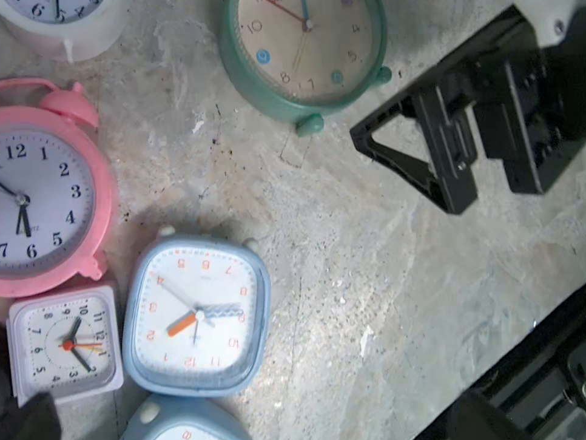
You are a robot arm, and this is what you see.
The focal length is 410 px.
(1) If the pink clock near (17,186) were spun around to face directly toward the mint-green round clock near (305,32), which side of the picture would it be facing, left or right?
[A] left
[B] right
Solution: B
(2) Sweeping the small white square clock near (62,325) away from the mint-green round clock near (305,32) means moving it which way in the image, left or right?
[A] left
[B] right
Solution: A
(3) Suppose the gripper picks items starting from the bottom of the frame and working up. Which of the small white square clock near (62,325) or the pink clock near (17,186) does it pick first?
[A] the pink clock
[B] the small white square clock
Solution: B
